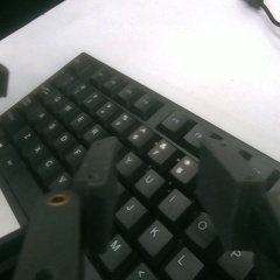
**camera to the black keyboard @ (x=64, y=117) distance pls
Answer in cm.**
Estimated at 19.3 cm.

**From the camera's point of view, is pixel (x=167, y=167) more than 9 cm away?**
Yes.

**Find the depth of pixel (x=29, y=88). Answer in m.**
The depth is 0.264 m.

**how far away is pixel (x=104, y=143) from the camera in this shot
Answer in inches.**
Roughly 3.8 in from the viewpoint.

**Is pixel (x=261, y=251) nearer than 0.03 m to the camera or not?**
No.

